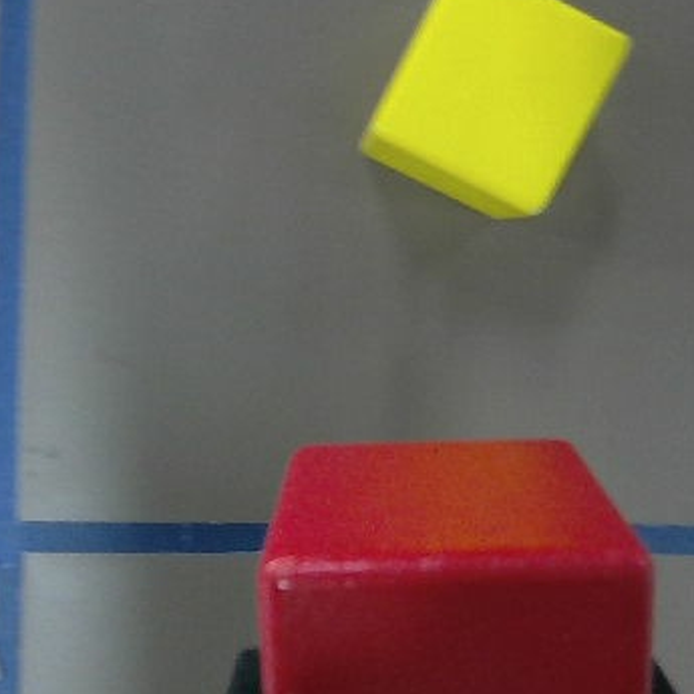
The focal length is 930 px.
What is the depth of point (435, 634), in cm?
11.1
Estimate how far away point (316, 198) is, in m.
0.28
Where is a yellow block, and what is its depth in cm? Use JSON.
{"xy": [503, 79], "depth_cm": 23.2}
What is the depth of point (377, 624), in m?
0.11
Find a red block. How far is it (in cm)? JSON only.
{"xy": [457, 590], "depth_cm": 10.9}
